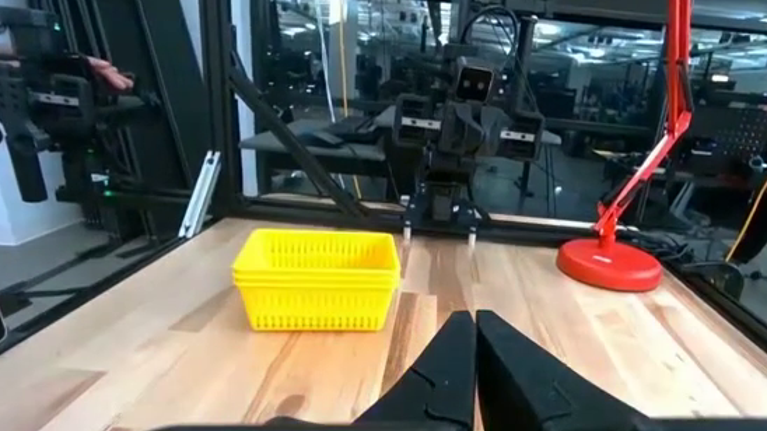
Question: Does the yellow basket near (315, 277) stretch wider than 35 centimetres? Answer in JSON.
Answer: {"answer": false}

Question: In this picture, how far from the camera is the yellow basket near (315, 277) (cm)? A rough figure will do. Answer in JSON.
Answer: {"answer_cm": 42}

